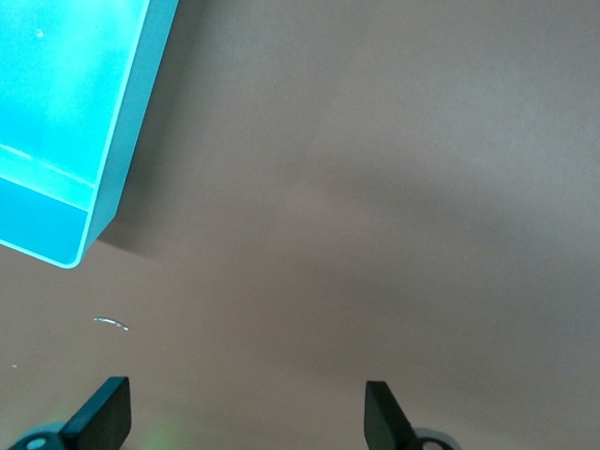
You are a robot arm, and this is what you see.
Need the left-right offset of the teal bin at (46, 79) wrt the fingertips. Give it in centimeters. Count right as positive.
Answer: -20.8
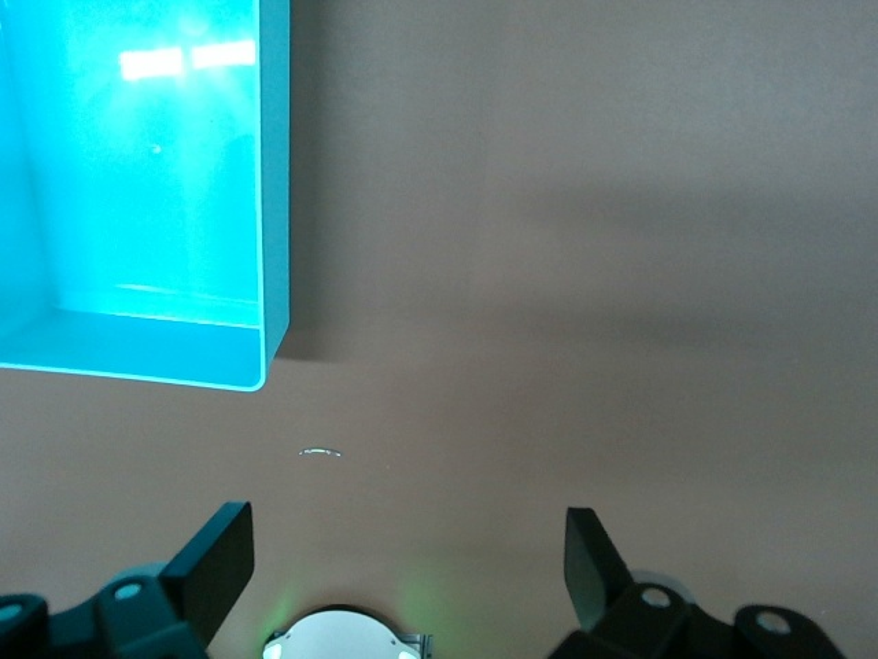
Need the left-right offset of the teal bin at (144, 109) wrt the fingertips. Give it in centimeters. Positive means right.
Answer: -23.1
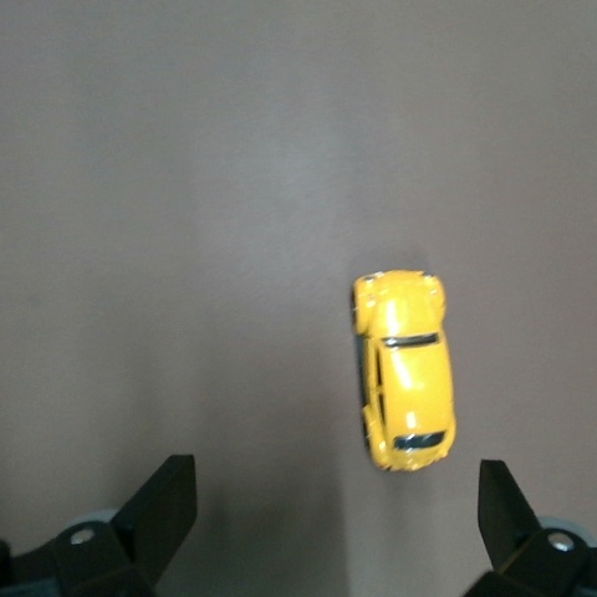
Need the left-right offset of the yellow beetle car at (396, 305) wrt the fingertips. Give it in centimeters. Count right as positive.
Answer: 2.4
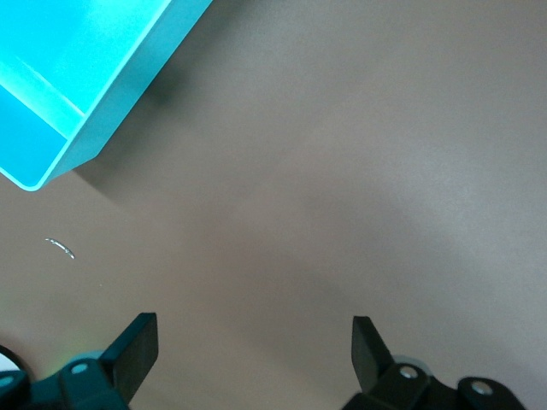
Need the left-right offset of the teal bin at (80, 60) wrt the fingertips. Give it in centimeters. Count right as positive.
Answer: -20.1
